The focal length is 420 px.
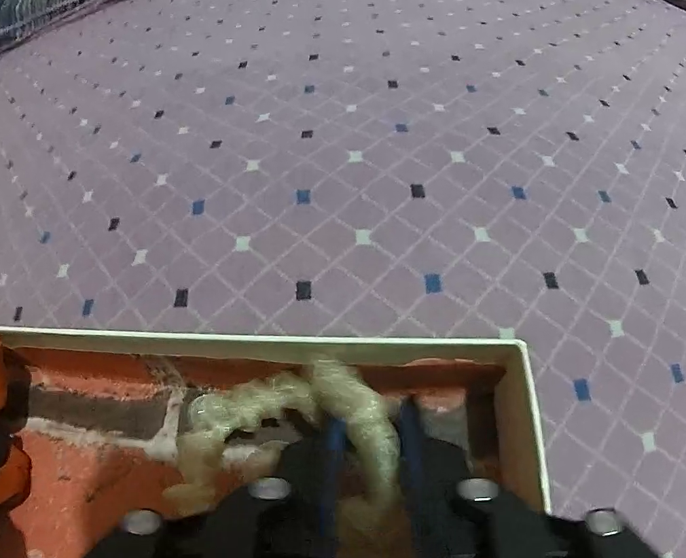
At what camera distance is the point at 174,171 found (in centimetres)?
22.0

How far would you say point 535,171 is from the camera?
206 millimetres

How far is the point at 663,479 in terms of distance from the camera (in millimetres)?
112

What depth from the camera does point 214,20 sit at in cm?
37.9

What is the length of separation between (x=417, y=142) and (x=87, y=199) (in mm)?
196

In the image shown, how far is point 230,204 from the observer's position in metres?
0.20

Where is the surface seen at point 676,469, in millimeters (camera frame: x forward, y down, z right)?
(113, 73, 131)

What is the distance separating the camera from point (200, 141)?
0.23 m

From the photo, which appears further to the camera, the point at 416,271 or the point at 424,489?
the point at 416,271

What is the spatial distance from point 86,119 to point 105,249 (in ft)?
0.56

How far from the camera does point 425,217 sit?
0.19 metres

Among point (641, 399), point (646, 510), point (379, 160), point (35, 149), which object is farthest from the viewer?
point (35, 149)

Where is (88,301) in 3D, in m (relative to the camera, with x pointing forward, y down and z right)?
(0.176, 0.009, -0.123)

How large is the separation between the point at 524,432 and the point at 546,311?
0.223 ft

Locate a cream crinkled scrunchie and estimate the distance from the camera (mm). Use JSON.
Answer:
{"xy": [361, 418], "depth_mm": 109}

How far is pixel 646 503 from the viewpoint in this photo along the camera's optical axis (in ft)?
0.35

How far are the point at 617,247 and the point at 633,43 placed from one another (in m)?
0.37

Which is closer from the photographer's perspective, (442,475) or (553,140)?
(442,475)
